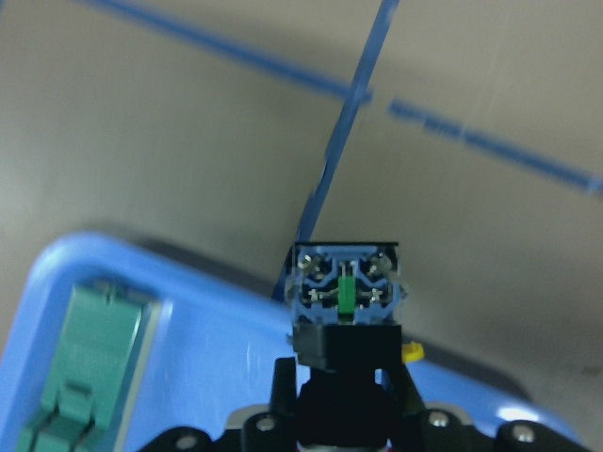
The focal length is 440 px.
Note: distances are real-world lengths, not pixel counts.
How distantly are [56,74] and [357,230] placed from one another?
0.217 metres

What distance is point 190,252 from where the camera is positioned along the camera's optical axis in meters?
0.276

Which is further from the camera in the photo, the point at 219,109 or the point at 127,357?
the point at 219,109

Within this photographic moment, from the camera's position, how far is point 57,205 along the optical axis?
28.0cm

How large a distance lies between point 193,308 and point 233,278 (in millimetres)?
31

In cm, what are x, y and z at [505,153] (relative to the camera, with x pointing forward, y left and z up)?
(26.8, -12.3, 4.6)

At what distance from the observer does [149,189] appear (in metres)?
0.277

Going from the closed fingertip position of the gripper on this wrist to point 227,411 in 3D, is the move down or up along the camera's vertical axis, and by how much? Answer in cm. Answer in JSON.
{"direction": "down", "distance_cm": 5.7}

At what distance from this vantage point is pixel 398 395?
130 mm

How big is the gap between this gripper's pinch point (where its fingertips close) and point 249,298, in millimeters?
96

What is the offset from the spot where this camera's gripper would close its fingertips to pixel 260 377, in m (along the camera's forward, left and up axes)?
(0.111, 0.039, -0.035)

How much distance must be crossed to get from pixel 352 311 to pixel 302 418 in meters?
0.036

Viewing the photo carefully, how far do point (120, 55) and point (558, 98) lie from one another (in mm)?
275

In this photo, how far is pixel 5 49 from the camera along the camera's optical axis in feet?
0.923

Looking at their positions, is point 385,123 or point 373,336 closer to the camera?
point 373,336

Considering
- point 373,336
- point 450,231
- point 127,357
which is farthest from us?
point 450,231

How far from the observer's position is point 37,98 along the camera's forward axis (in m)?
0.281

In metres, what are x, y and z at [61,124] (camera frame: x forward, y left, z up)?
(0.280, 0.155, 0.066)

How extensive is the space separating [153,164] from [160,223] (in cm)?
3.8

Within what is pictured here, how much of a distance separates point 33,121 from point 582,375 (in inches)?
14.90

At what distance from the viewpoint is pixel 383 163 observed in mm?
271

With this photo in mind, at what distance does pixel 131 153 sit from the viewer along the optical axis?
278 millimetres

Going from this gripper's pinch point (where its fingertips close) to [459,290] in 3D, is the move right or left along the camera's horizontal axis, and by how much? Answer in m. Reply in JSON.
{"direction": "right", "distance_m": 0.083}

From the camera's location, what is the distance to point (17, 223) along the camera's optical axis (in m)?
0.281

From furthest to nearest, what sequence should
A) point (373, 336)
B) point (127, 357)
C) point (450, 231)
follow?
point (450, 231)
point (127, 357)
point (373, 336)

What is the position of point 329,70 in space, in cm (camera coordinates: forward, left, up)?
(27.3, -1.6, 9.8)
